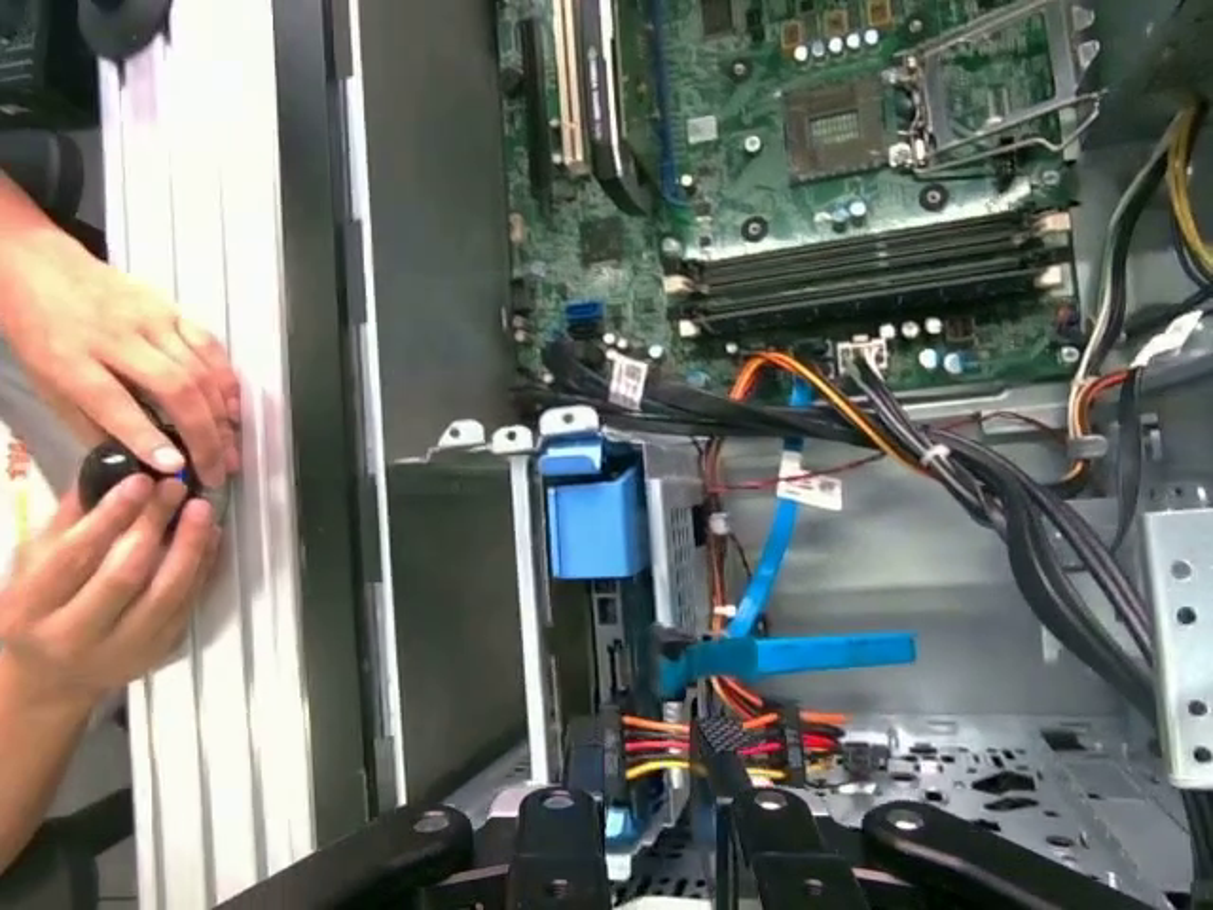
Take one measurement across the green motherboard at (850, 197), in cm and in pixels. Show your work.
True size ≈ 24.7 cm
Edges: (510, 197), (1073, 197)
Size in the image = 1073 − 510 = 563 px
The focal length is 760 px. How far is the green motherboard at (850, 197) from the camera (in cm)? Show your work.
Depth = focal length × true size ÷ size in the image = 760 × 24.7 ÷ 563 = 33.3 cm
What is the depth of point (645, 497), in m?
0.221
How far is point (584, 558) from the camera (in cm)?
20.9
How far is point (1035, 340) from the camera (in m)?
0.301
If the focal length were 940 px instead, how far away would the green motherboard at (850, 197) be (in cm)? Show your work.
Depth = focal length × true size ÷ size in the image = 940 × 24.7 ÷ 563 = 41.2 cm
